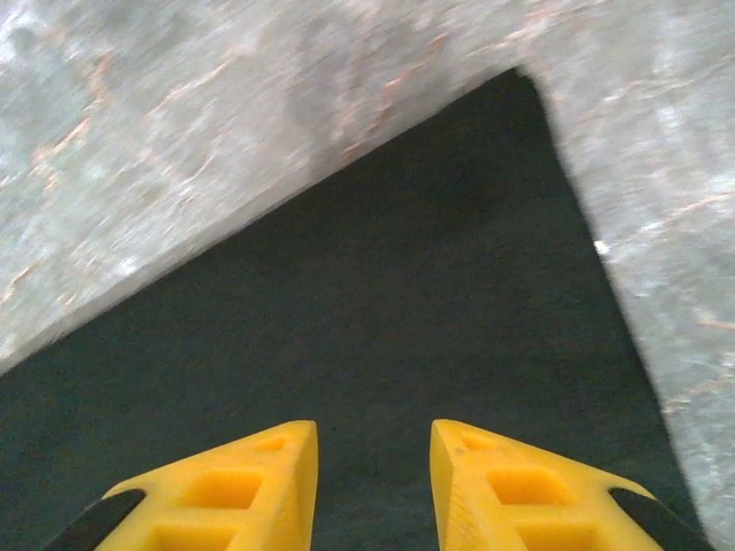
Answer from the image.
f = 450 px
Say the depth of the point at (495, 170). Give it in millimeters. 127
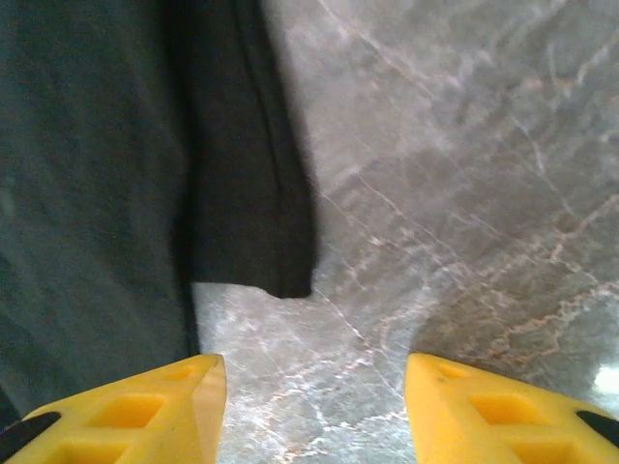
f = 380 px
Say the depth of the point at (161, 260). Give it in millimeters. 111
